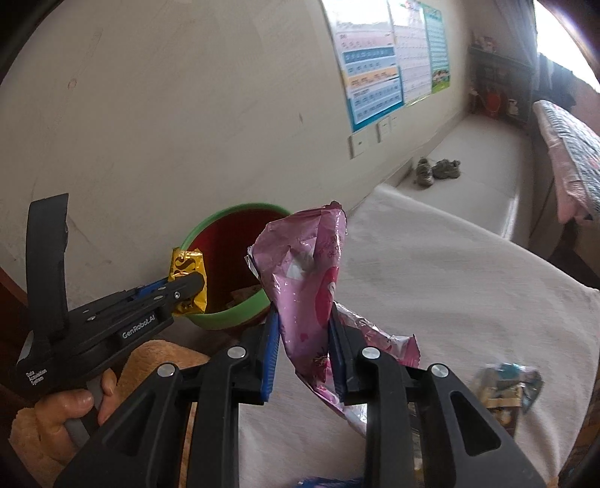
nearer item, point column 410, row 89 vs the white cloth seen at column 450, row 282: white cloth seen at column 450, row 282
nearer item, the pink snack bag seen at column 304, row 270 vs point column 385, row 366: point column 385, row 366
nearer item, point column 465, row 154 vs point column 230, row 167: point column 230, row 167
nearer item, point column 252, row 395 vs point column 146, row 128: point column 252, row 395
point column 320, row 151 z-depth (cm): 65
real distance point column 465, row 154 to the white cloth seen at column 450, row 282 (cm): 137
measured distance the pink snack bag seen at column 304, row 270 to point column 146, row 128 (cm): 44
